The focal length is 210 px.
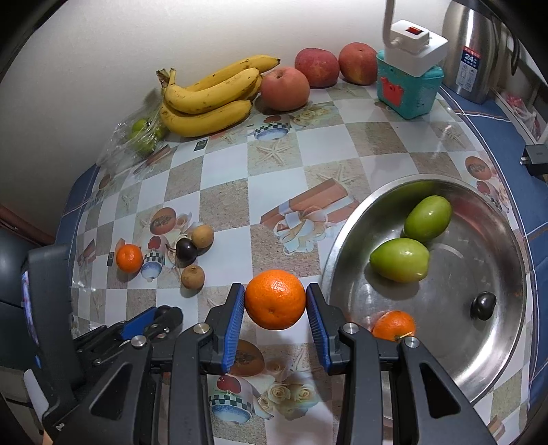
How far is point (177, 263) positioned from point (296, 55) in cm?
39.7

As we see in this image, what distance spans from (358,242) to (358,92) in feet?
0.86

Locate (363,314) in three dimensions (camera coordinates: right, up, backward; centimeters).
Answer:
(8.1, -7.1, -16.5)

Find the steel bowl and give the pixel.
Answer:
(504,358)

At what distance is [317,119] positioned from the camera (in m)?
0.25

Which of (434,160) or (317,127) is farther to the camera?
(317,127)

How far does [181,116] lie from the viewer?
287mm

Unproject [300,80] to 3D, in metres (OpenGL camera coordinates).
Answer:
(0.037, 0.212, -0.230)

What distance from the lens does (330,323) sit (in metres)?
0.08

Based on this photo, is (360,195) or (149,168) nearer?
(360,195)

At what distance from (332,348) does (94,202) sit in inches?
21.22

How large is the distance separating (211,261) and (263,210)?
0.08 m

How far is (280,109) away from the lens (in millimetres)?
266

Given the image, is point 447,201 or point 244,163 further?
point 244,163

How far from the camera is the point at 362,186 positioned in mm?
206

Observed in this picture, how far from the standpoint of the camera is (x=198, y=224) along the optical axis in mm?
246

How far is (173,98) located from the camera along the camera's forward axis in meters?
0.26

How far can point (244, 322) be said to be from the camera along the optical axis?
7.56 inches
